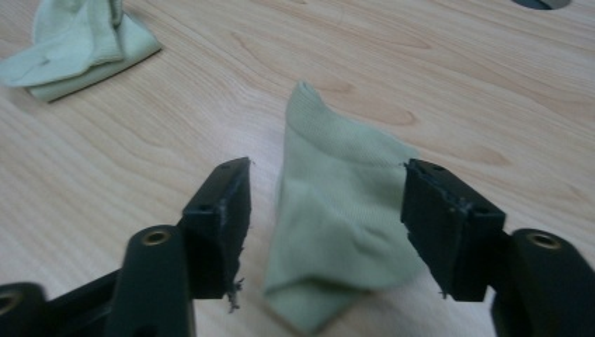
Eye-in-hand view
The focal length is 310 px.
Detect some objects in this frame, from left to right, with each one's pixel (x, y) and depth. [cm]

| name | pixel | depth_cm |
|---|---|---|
| light green cloth | [77, 44] | 19.9 |
| light green cloth | [340, 236] | 13.3 |

